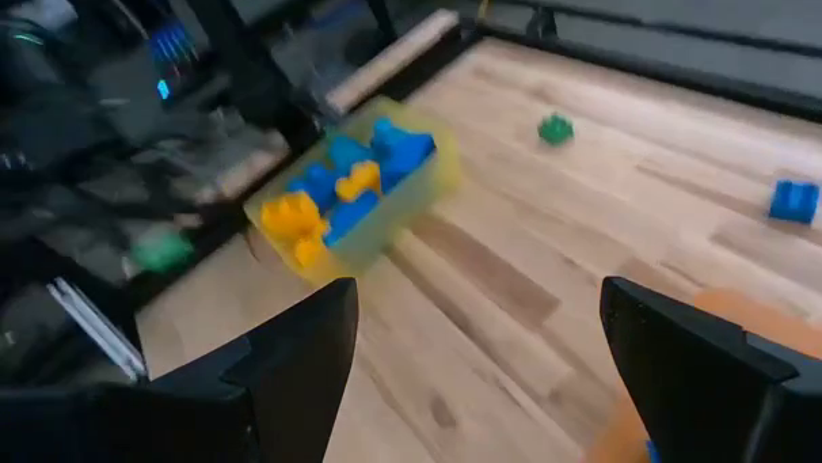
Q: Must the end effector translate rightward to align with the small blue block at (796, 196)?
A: Yes.
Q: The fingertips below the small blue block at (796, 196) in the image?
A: Yes.
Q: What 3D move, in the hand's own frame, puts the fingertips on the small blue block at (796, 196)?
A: 31.1 centimeters to the right, 6.3 centimeters down, 28.4 centimeters forward.
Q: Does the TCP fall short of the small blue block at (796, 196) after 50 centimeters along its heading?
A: No.
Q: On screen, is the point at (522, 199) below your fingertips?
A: No.
